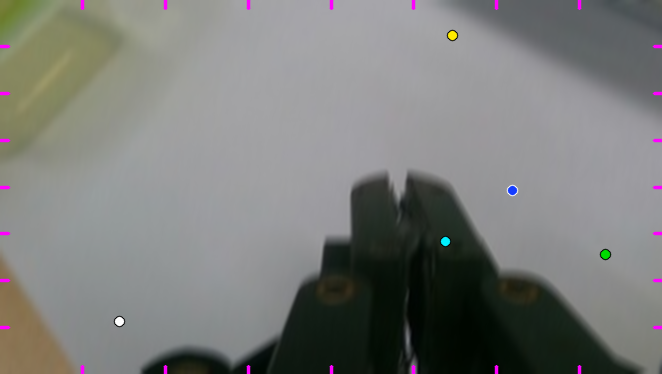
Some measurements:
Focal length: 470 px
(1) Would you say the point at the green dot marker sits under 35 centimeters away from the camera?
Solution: Yep
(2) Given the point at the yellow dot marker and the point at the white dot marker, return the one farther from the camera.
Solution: The point at the yellow dot marker
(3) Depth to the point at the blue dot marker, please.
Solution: 16.4 centimeters
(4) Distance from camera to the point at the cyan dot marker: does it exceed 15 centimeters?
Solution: Nope
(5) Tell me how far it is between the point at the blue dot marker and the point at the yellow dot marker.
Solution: 7.8 centimeters
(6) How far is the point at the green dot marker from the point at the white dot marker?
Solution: 16.6 centimeters
